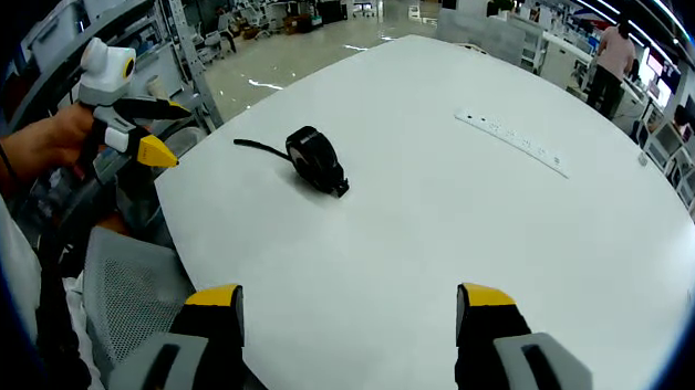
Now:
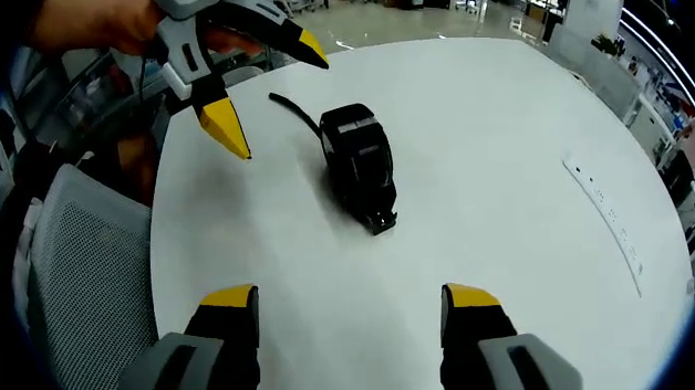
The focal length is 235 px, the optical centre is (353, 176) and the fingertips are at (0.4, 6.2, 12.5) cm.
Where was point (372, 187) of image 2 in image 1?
[328, 169]
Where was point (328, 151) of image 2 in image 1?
[296, 159]
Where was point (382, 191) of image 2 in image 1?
[334, 170]
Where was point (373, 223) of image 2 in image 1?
[336, 190]
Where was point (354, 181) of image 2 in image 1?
[318, 169]
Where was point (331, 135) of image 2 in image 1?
[297, 147]
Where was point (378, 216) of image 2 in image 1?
[337, 185]
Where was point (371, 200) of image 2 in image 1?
[330, 177]
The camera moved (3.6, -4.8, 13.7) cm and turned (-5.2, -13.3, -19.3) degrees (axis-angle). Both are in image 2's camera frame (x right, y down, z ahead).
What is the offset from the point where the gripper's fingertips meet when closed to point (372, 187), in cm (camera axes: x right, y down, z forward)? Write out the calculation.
Match in image 1: (328, 169)
Lens distortion: small
With the camera's turn undone = (328, 169) rotated by (5.2, 13.3, 19.3) degrees = (389, 149)
Shift in y = 149 - 187 = -38 px
Pixels from centre = 149 - 176 = -27 px
Depth = (focal length * move down - pixels from centre * move ahead) / shift = (235 * (-4.8) - (-27) * 13.7) / (-38) = (-1128 - (-369.9)) / (-38) = -758.1 / (-38) = 19.9 cm
Right of the camera = (x - centre x) * depth / focal length = (372 - 353) * 19.9 / 235 = 1.6 cm
Down from the camera = (y - centre y) * depth / focal length = (187 - 176) * 19.9 / 235 = 0.9 cm
From the fingertips = (right, down, depth) - fingertips = (1.6, 0.9, 19.9) - (0.4, 6.2, 12.5) = (1.2, -5.3, 7.4) cm
Between the fingers? no
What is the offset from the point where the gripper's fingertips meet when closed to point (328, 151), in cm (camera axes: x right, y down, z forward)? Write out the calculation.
Match in image 1: (296, 159)
Lens distortion: small
With the camera's turn undone = (296, 159) rotated by (5.2, 13.3, 19.3) degrees = (362, 130)
Shift in x = 362 - 328 = 34 px
Pixels from centre = 362 - 353 = 9 px
Depth = (focal length * move right - pixels from centre * move ahead) / shift = (235 * 3.6 - 9 * 13.7) / 34 = (846 - 123.3) / 34 = 722.7 / 34 = 21.3 cm
Right of the camera = (x - centre x) * depth / focal length = (328 - 353) * 21.3 / 235 = -2.3 cm
Down from the camera = (y - centre y) * depth / focal length = (151 - 176) * 21.3 / 235 = -2.3 cm
From the fingertips = (right, down, depth) - fingertips = (-2.3, -2.3, 21.3) - (0.4, 6.2, 12.5) = (-2.7, -8.5, 8.8) cm
Between the fingers? no
